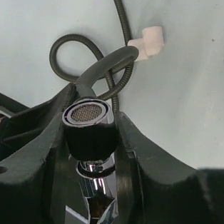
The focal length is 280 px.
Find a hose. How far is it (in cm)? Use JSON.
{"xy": [111, 82], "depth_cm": 51.0}
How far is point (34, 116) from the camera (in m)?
0.21
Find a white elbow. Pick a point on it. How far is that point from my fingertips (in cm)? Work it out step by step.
Where the fingertips would meet: at (92, 117), depth ≈ 14.9 cm
White elbow: at (150, 43), depth ≈ 45.8 cm
Forward = object depth - fingertip depth = 45.8 - 14.9 = 30.9 cm
Right of the fingertips ≈ 9.2 cm
Down from the fingertips ≈ -8.6 cm
Straight-line distance = sqrt(forward^2 + right^2 + down^2) = sqrt(30.9^2 + 9.2^2 + (-8.6)^2) = 33.4 cm
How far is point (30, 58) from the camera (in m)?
0.62
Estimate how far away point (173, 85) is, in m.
0.47
